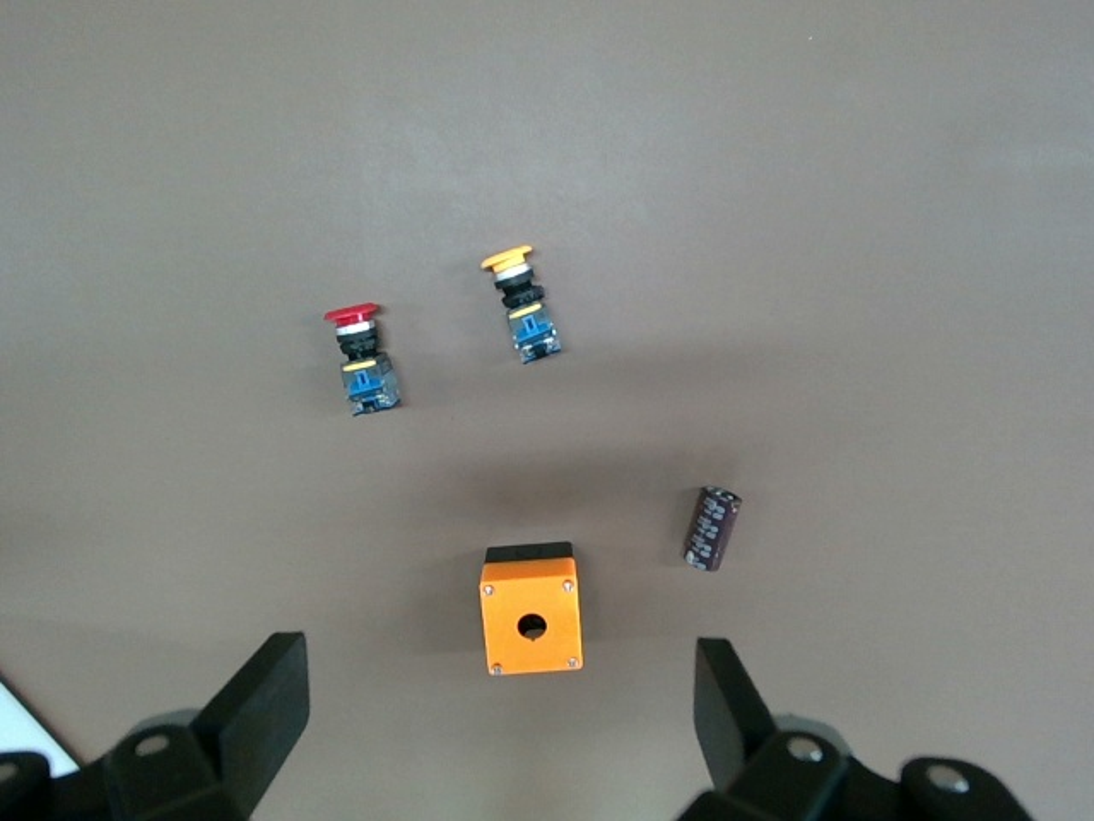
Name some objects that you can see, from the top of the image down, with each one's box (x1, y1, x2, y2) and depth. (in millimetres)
1. black cylindrical capacitor: [684, 486, 742, 571]; 516 mm
2. orange control box: [479, 542, 583, 676]; 489 mm

